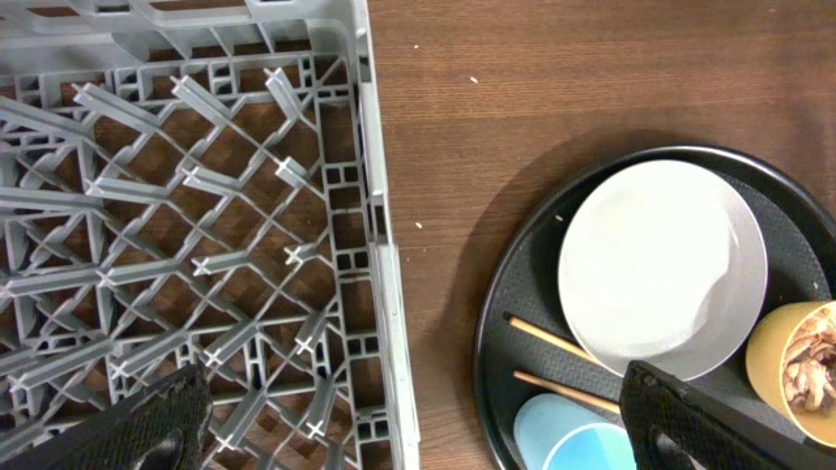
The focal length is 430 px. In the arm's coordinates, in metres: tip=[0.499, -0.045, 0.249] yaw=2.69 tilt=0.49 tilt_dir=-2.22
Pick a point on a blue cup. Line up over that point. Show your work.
Blue cup: pixel (564, 424)
Spot straight below the gripper: (390, 299)
Offset right in the image ≈ 0.122 m
Offset up in the image ≈ -0.091 m
Image right, in the arm's axes = (cos(yaw), sin(yaw)) = (cos(2.69), sin(2.69)) = (-0.900, 0.436)
Image up, in the arm's axes = (-sin(yaw), cos(yaw)) = (-0.436, -0.900)
Move = offset right × image right + offset up × image up = 0.122 × (-0.900, 0.436) + (-0.091) × (-0.436, -0.900) = (-0.070, 0.135) m
Goal = tip + move = (0.499, -0.045) + (-0.070, 0.135) = (0.429, 0.090) m
Distance to move = √((-0.070)² + 0.135²) = 0.152 m
Lined up to begin with (within 0.02 m)? 0.152 ≥ 0.02, so no
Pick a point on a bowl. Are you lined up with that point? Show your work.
Bowl: pixel (662, 263)
Spot straight below the gripper: (390, 299)
Offset right in the image ≈ 0.241 m
Offset up in the image ≈ 0.019 m
Image right, in the arm's axes = (cos(yaw), sin(yaw)) = (cos(2.69), sin(2.69)) = (-0.900, 0.436)
Image up, in the arm's axes = (-sin(yaw), cos(yaw)) = (-0.436, -0.900)
Move = offset right × image right + offset up × image up = 0.241 × (-0.900, 0.436) + 0.019 × (-0.436, -0.900) = (-0.225, 0.088) m
Goal = tip + move = (0.499, -0.045) + (-0.225, 0.088) = (0.274, 0.043) m
Distance to move = √((-0.225)² + 0.088²) = 0.242 m
Lined up (within 0.02 m)? 0.242 ≥ 0.02, so no
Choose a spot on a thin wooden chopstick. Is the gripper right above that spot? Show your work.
Thin wooden chopstick: pixel (570, 392)
Spot straight below the gripper: (390, 299)
Offset right in the image ≈ 0.158 m
Offset up in the image ≈ -0.091 m
Image right, in the arm's axes = (cos(yaw), sin(yaw)) = (cos(2.69), sin(2.69)) = (-0.900, 0.436)
Image up, in the arm's axes = (-sin(yaw), cos(yaw)) = (-0.436, -0.900)
Move = offset right × image right + offset up × image up = 0.158 × (-0.900, 0.436) + (-0.091) × (-0.436, -0.900) = (-0.103, 0.151) m
Goal = tip + move = (0.499, -0.045) + (-0.103, 0.151) = (0.396, 0.106) m
Distance to move = √((-0.103)² + 0.151²) = 0.183 m
Lined up (within 0.02 m)? 0.183 ≥ 0.02, so no
